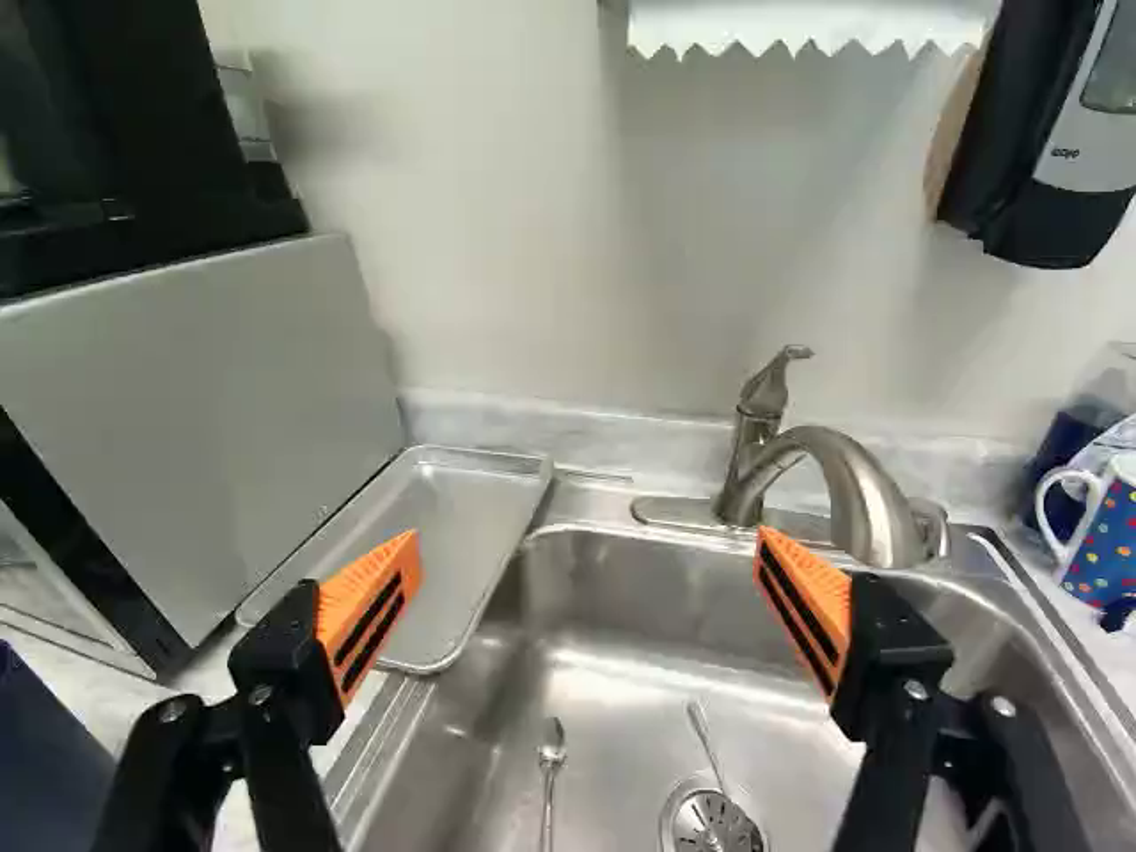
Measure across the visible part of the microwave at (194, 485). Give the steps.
Physical size ≈ 30.4 cm
Opposite edges: (148, 270), (223, 620)
Size in the image = √((223 − 148)² + (620 − 270)²) = 358 px
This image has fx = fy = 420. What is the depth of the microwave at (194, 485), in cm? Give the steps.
Distance = focal length × physical size ÷ size in the image = 420 × 30.4 ÷ 358 = 35.7 cm
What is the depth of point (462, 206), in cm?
50.9
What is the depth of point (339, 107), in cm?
47.7
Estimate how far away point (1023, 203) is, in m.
0.34
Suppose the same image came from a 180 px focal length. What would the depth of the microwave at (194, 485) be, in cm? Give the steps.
Distance = focal length × physical size ÷ size in the image = 180 × 30.4 ÷ 358 = 15.3 cm
